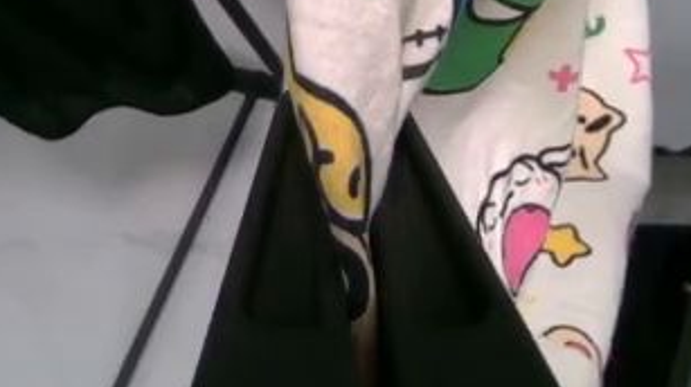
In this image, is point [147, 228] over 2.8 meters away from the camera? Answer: No
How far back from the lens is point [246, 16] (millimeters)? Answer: 985 millimeters
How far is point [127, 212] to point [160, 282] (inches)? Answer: 6 inches
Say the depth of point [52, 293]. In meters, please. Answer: 1.22 meters
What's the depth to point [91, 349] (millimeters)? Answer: 1165 millimeters
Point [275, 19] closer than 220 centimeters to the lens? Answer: Yes
